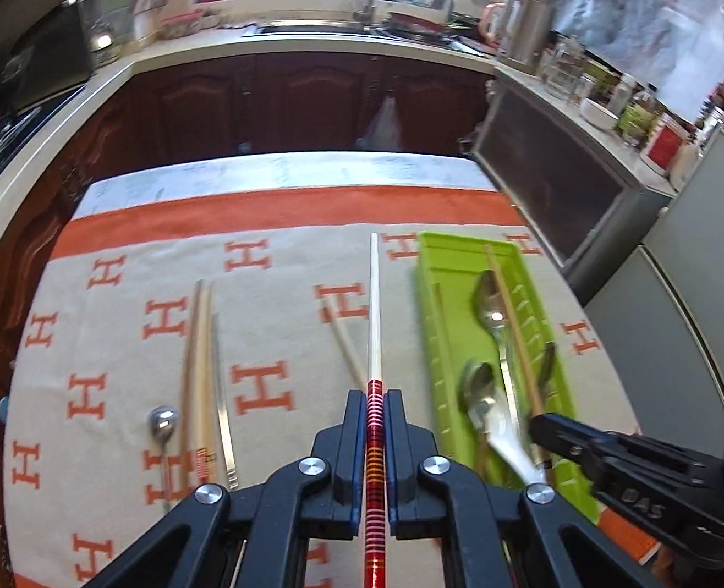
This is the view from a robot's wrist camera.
Estimate, in the real 3D scene, the distance from the spot at pixel (232, 319) to the spot at pixel (327, 420). A rough figure will do.
125 mm.
distance the spot at pixel (235, 512) and the spot at pixel (413, 166)
A rough figure will do.
524 mm.
So how far is the spot at pixel (291, 210) from the spot at pixel (157, 311)? A rough figure will do.
195 mm.
